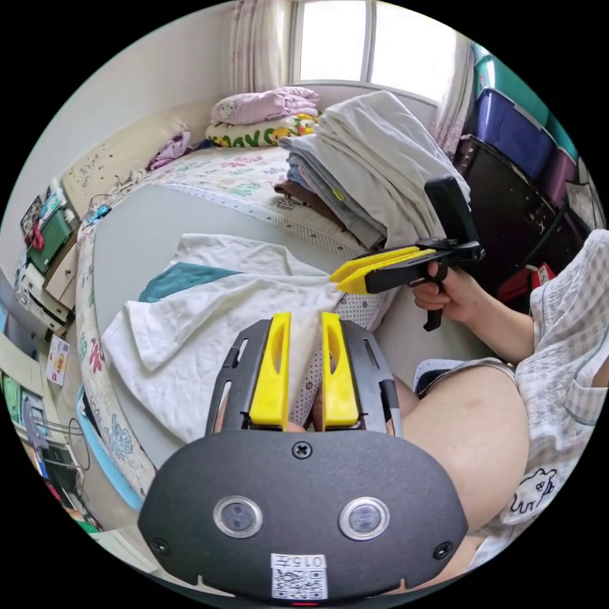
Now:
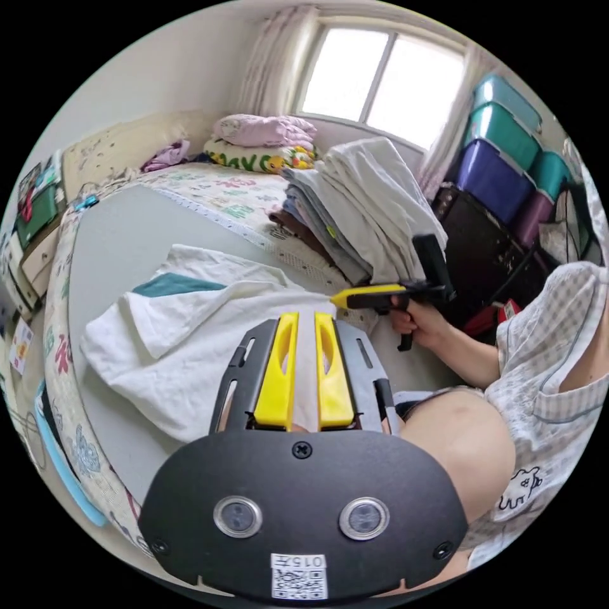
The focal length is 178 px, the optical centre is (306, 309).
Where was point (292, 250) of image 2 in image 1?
[301, 219]
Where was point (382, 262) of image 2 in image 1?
[396, 221]
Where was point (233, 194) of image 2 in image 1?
[239, 173]
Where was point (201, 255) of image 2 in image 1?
[209, 241]
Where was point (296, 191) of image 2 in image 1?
[297, 159]
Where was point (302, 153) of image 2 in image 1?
[307, 120]
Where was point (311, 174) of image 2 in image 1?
[309, 139]
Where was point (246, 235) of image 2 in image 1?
[252, 212]
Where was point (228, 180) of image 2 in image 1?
[234, 160]
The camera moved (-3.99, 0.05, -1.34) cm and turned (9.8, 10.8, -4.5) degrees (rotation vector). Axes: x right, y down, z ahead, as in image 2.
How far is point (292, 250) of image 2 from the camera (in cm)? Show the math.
Same point in image 1: (301, 219)
Lens distortion: too large to triangulate
Estimated depth ≈ 43.7 cm
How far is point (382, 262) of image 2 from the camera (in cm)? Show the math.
Same point in image 1: (396, 221)
Lens distortion: too large to triangulate
Estimated depth ≈ 36.5 cm
